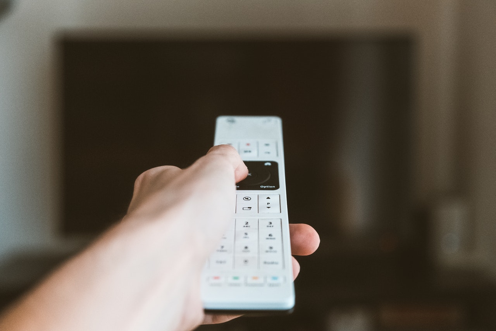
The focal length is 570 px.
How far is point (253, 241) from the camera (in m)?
0.32
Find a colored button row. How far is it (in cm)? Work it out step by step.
Location: (245, 279)
Edge pixels: (207, 279), (284, 279)
Size in pixels = 284 - 207 = 77 px
True size ≈ 4.0 cm
Depth = focal length × true size / size in pixels = 570 × 4.0 / 77 = 29.6 cm
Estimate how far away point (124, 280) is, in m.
0.27
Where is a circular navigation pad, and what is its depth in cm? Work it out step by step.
Location: (260, 176)
Edge pixels: (236, 184), (278, 171)
Size in pixels = √((278 - 236)² + (184 - 171)²) = 44 px
True size ≈ 2.8 cm
Depth = focal length × true size / size in pixels = 570 × 2.8 / 44 = 36.3 cm
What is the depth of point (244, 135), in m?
0.40
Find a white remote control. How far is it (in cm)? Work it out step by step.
Location: (253, 225)
Edge pixels: (249, 310), (259, 116)
Size in pixels = √((259 - 249)² + (310 - 116)²) = 194 px
True size ≈ 11.0 cm
Depth = focal length × true size / size in pixels = 570 × 11.0 / 194 = 32.3 cm
